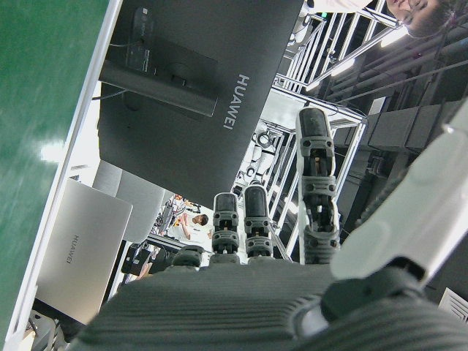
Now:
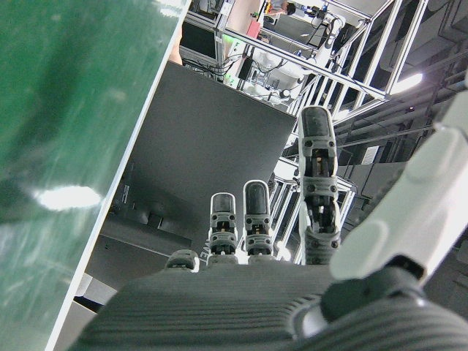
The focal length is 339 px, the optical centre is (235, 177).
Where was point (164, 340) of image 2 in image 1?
on the gripper
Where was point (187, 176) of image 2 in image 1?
[211, 28]
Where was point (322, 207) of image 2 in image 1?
moved
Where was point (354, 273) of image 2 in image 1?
on the gripper
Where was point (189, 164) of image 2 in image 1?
[213, 13]
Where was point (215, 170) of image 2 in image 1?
[240, 16]
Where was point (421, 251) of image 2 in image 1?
on the gripper
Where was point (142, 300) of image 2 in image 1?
on the gripper
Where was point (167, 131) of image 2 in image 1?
out of view
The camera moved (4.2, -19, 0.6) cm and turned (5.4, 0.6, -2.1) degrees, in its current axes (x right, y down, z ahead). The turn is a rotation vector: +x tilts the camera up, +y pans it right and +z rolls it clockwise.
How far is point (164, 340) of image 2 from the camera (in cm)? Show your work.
In image 1: it moves with the camera, so can't triangulate
Depth by eye ≈ 6.9 cm
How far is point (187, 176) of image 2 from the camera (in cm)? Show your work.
In image 1: (211, 28)
Lens distortion: small
With the camera's turn undone = (211, 28) rotated by (-5.4, -0.6, 2.1) degrees = (213, 64)
Parallax in y = 64 - 176 = -112 px
Pixels from centre = 64 - 177 = -113 px
Depth = (focal length * move down - pixels from centre * move ahead) / parallax = (339 * (-19) - (-113) * 0.6) / (-112) = (-6441 - (-67.8)) / (-112) = -6373.2 / (-112) = 56.9 cm
